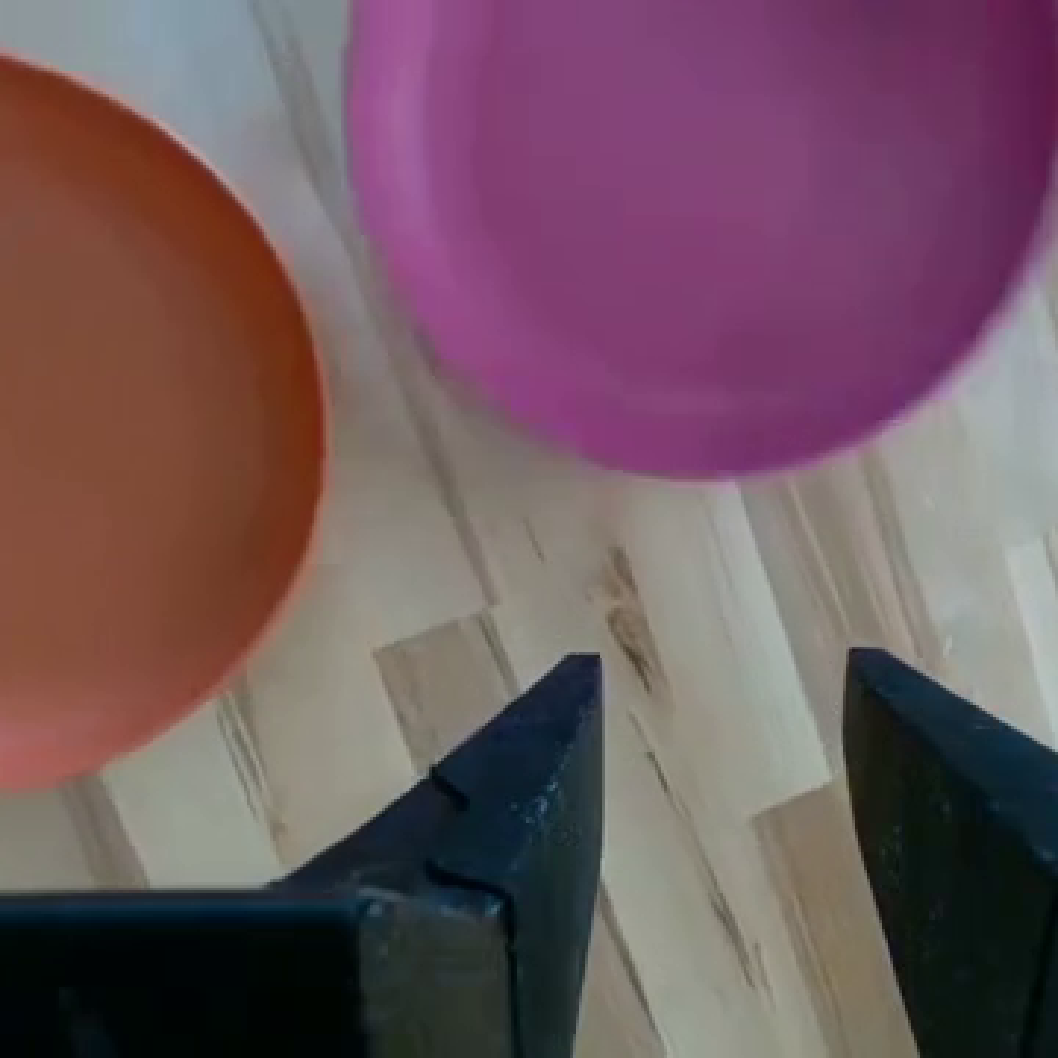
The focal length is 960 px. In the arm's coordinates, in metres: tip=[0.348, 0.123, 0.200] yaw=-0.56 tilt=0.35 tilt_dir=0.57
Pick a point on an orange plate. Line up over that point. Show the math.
Orange plate: pixel (7, 386)
Where the gripper would land: (577, 557)
Error right in the picture ≈ -0.169 m
Error up in the picture ≈ 0.052 m
Picture right, in the arm's axes = (cos(yaw), sin(yaw)) = (cos(-0.56), sin(-0.56)) = (0.847, -0.531)
Picture up, in the arm's axes = (-sin(yaw), cos(yaw)) = (0.531, 0.847)
Move = error right * picture right + error up * picture up = -0.169 * (0.847, -0.531) + 0.052 * (0.531, 0.847) = (-0.116, 0.134) m
Goal = tip + move = (0.348, 0.123) + (-0.116, 0.134) = (0.232, 0.257) m
Distance to move = sqrt((-0.116)^2 + 0.134^2) = 0.177 m
Lined up before the move (within 0.02 m)? 0.177 >= 0.02, so no
